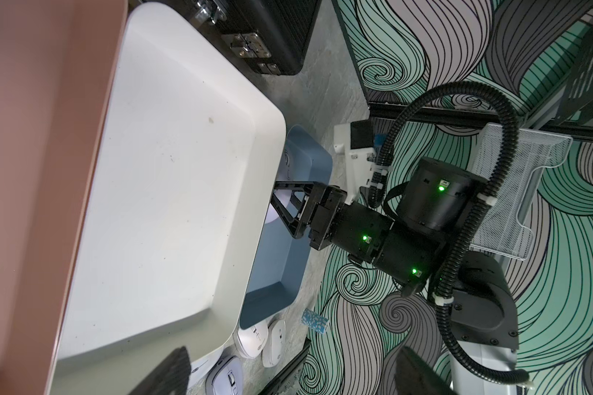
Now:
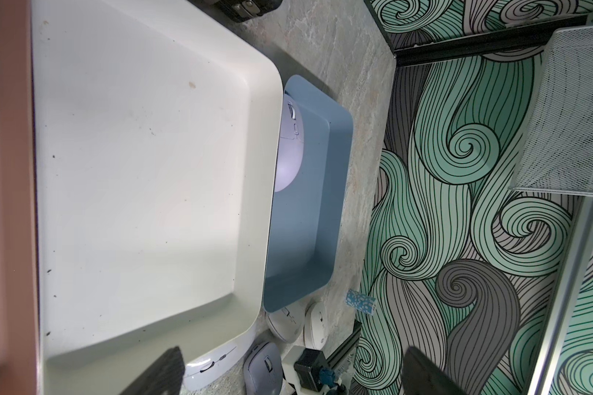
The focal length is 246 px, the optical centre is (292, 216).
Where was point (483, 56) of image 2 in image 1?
[436, 126]
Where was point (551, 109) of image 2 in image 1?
hidden
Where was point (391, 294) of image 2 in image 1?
[341, 316]
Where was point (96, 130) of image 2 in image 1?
[127, 153]
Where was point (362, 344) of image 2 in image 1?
[309, 361]
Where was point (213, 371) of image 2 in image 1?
hidden
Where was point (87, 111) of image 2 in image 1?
[123, 136]
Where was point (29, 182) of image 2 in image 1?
[84, 206]
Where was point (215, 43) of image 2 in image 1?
[239, 91]
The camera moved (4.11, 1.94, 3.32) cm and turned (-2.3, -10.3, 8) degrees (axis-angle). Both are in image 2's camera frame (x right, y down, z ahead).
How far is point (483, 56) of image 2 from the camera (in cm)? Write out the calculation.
Match in image 1: (436, 126)
Lens distortion: small, but non-square pixels can throw off triangulation
Depth ≈ 57.5 cm
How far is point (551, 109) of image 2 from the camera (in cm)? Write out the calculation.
Match in image 1: hidden, so can't triangulate
Depth ≈ 47.1 cm
